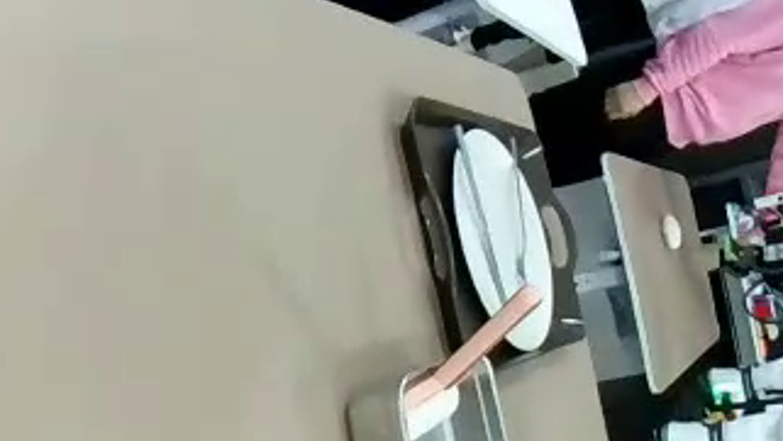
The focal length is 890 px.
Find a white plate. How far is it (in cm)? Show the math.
Position in the image: (503, 191)
Endpoints: (471, 133), (536, 350)
Span in the image = sqrt((536 - 471)^2 + (350 - 133)^2) = 227 px
Physical span ≈ 25.7 cm
Distance = focal length * physical span / span in the image = 890 * 25.7 / 227 = 100.8 cm
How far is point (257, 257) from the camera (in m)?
0.633
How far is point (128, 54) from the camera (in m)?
0.562
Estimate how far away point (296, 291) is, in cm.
66.3
